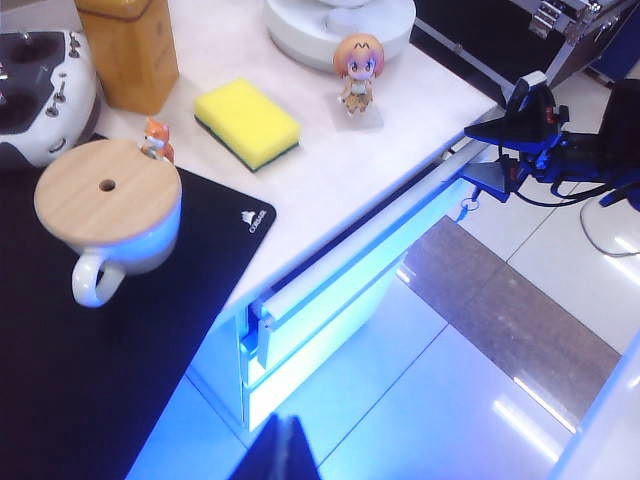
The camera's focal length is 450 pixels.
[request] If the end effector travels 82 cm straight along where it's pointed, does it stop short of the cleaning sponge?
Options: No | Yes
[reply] No
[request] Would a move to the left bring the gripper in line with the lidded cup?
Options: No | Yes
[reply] Yes
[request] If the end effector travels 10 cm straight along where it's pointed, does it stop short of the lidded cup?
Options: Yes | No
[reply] Yes
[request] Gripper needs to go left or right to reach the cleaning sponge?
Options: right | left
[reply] left
